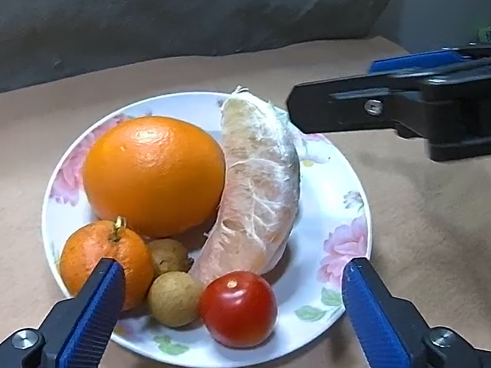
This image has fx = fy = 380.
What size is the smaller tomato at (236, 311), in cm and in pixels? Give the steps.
Physical size ≈ 3.0 cm
Edges: (205, 325), (274, 295)
Apparent size = sqrt((274 - 205)^2 + (325 - 295)^2) = 75 px
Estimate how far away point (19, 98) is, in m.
0.273
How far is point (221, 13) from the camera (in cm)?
32.8
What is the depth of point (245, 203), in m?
0.172
